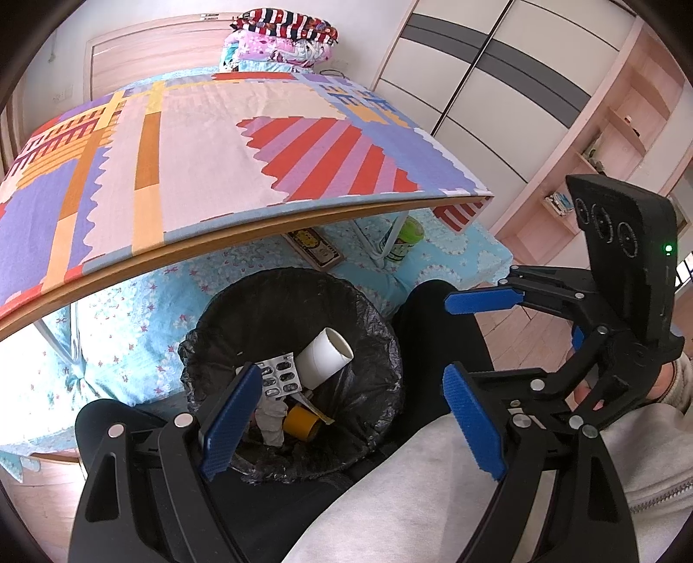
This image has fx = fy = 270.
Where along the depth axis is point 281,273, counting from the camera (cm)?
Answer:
about 29.1 cm
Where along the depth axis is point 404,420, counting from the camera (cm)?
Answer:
about 29.3 cm
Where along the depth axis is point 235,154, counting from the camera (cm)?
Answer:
about 22.0 cm
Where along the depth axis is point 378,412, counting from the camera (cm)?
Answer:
about 28.1 cm
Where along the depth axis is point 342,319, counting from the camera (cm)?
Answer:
about 34.4 cm
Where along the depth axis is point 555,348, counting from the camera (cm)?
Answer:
about 141.5 cm
